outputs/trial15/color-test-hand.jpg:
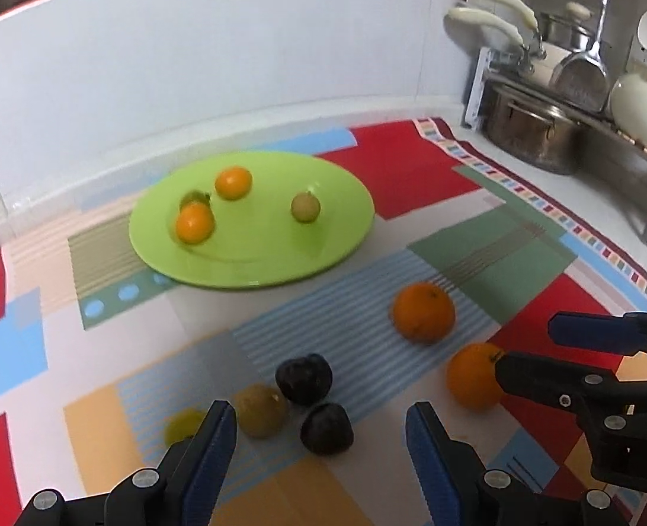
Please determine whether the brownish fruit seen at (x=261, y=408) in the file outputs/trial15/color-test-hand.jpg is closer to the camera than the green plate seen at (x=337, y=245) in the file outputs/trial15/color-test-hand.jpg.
yes
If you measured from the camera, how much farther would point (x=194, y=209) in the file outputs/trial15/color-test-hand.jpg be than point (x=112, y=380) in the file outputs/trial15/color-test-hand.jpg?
8.9 cm
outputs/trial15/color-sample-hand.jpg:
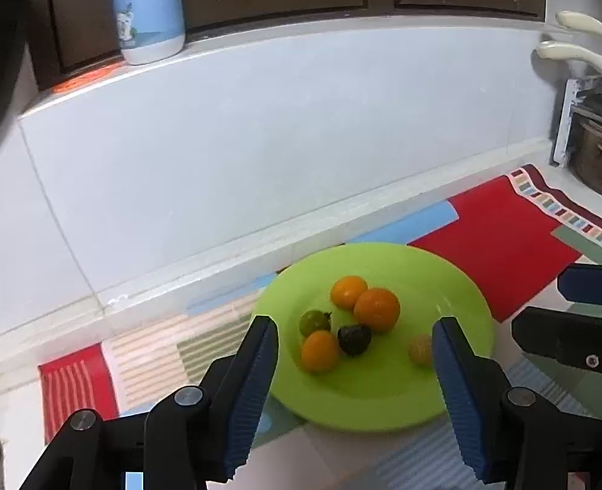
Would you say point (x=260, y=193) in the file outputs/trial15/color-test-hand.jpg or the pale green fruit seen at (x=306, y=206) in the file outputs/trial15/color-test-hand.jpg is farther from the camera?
point (x=260, y=193) in the file outputs/trial15/color-test-hand.jpg
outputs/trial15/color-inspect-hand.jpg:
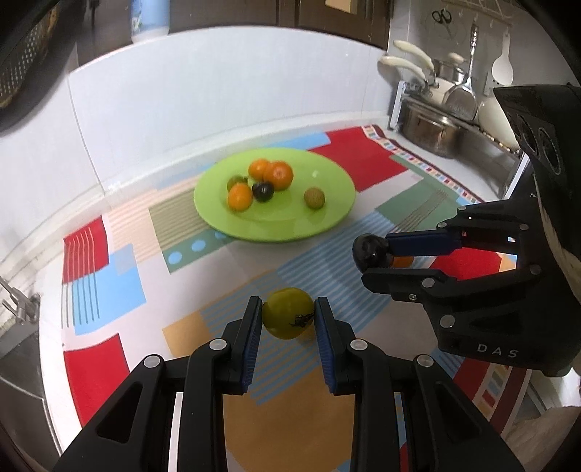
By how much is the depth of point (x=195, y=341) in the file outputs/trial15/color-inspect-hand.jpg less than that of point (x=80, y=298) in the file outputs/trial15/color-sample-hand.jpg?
16.1 cm
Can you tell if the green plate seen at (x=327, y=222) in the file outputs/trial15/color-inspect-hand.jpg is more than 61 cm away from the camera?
no
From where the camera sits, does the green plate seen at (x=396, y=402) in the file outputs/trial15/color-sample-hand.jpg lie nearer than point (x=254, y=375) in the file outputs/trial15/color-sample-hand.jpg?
no
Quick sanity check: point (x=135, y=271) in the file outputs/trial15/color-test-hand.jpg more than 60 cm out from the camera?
no
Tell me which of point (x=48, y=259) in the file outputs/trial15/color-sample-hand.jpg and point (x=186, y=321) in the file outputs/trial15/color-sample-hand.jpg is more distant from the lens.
point (x=186, y=321) in the file outputs/trial15/color-sample-hand.jpg
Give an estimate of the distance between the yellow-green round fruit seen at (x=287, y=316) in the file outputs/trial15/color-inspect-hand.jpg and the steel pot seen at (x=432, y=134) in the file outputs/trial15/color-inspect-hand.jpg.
59.6 cm
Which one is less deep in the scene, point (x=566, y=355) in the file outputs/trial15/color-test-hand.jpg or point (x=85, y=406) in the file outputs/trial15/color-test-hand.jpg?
point (x=85, y=406) in the file outputs/trial15/color-test-hand.jpg
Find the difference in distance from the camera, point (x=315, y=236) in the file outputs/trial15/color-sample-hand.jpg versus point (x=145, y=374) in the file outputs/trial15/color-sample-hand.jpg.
8.0 cm
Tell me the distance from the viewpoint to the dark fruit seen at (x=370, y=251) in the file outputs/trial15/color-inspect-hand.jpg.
13.7 cm
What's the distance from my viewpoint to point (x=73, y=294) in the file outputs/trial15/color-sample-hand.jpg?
32.3 cm
